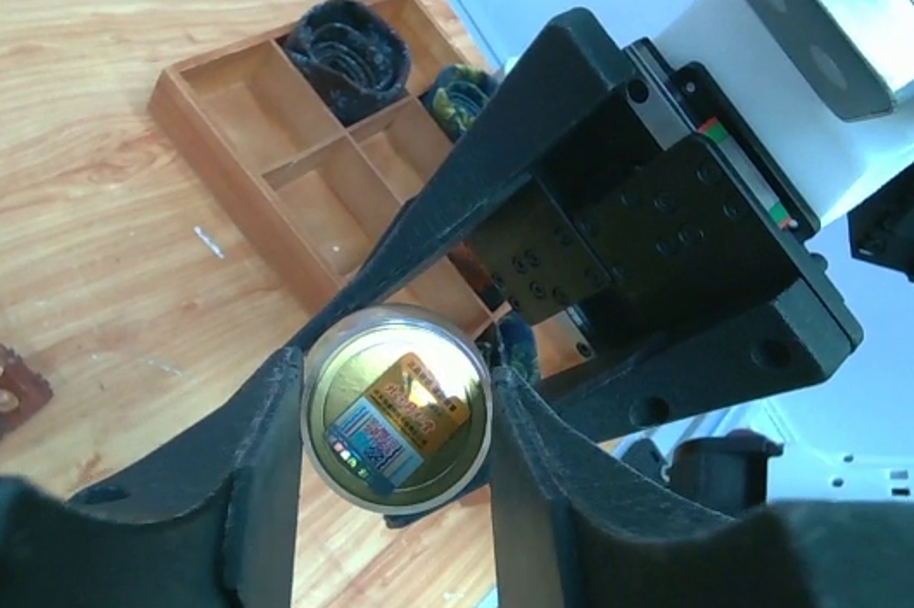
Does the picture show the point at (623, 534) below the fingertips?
Yes.
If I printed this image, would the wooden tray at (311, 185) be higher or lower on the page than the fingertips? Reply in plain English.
In the image, the wooden tray at (311, 185) appears higher than the fingertips.
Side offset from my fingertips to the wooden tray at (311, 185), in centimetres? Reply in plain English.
Measured left/right from the fingertips, the wooden tray at (311, 185) sits 7.4 centimetres to the left.
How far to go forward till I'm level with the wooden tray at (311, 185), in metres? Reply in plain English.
The remaining forward travel before the fingers are even with the wooden tray at (311, 185) is 0.297 metres.
